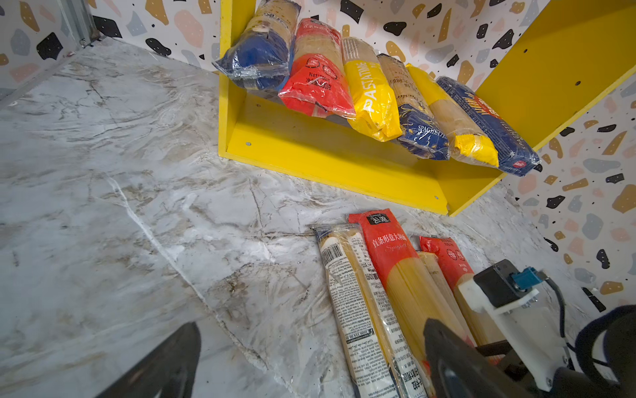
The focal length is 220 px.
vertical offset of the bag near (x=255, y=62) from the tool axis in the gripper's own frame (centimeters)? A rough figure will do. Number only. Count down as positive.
-11
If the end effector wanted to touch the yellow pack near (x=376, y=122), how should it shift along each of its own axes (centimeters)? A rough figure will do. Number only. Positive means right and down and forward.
(8, -5, 23)
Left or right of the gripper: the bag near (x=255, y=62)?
left
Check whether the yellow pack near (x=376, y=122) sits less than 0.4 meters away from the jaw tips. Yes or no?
Yes.
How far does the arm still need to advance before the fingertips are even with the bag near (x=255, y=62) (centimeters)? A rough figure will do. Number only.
22
